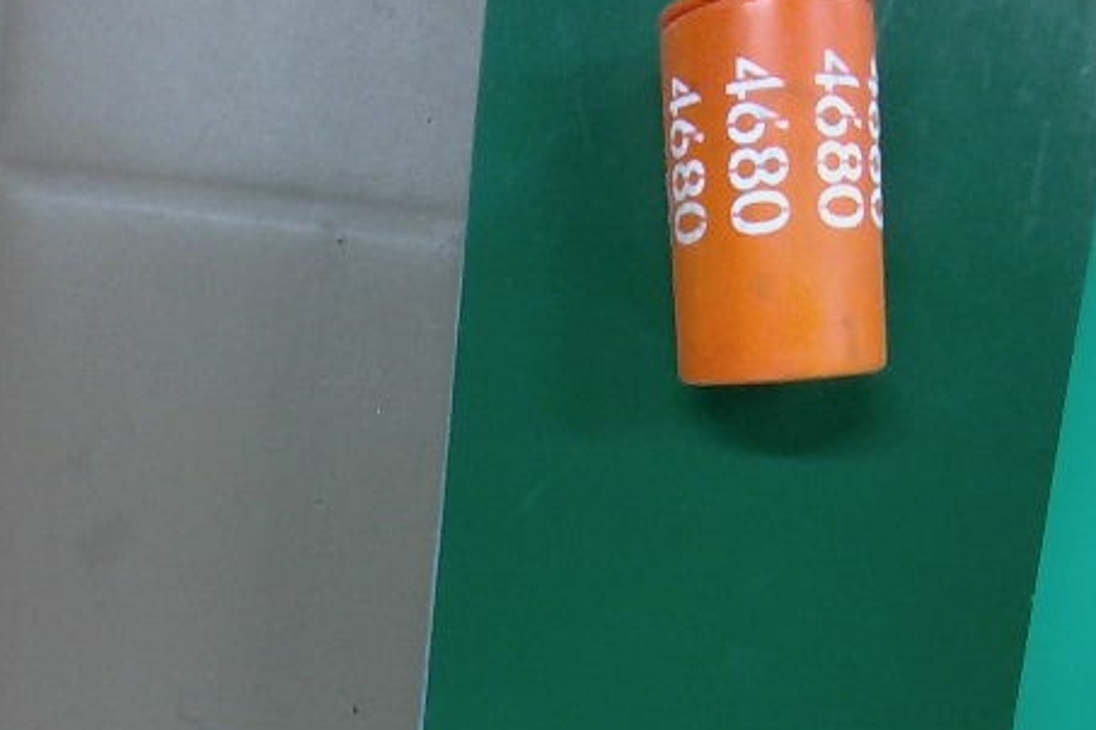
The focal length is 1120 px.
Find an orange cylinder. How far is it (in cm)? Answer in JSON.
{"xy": [773, 117], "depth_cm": 22.8}
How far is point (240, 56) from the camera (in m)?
0.333
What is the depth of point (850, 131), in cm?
23.3
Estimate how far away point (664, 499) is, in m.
0.273
